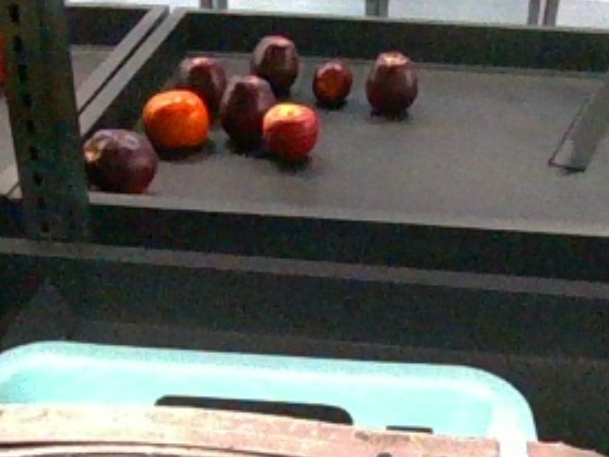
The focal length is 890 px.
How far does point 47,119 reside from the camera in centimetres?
80.7

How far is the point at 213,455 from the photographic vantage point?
25.1 centimetres

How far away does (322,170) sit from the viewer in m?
1.201

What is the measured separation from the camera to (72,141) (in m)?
0.875

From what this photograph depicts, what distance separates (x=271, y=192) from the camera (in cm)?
113.7

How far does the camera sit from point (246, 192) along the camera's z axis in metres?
1.139

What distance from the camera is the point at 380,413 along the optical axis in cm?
46.2

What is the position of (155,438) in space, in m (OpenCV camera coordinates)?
(-0.043, 0.061, 0.255)

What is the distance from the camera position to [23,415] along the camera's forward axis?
0.865 ft

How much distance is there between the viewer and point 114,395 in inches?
18.86
